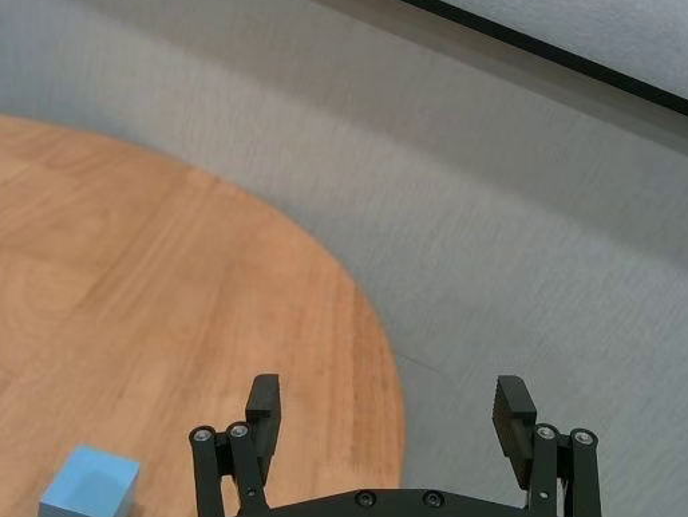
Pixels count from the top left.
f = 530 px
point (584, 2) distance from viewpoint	414 mm
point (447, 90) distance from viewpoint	493 mm
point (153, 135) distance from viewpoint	601 mm
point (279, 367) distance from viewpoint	369 mm
